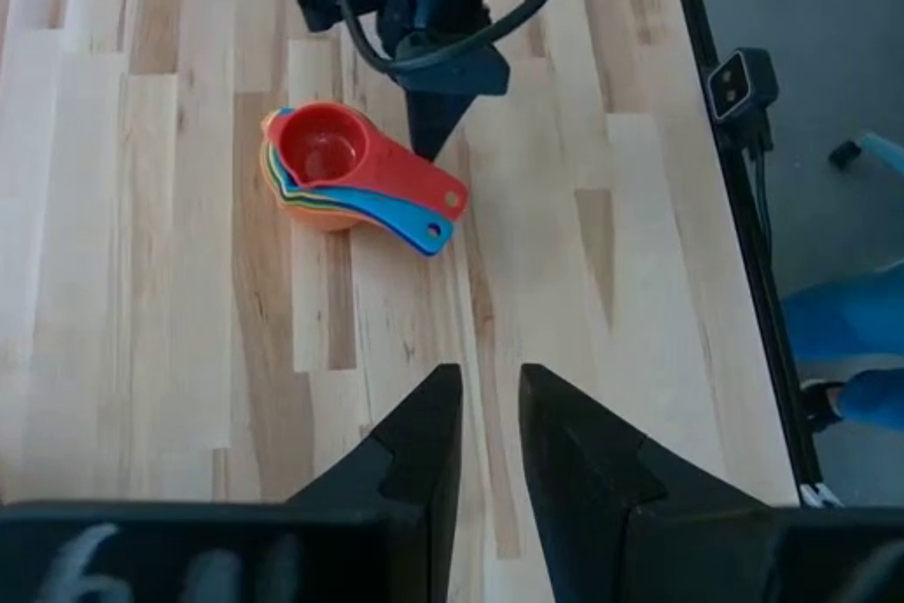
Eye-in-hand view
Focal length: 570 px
The fingertips would draw level with the red measuring cup after a forward move of 12.3 inches.
Lining my fingers up with the red measuring cup takes a sideways move of 3.4 inches left.
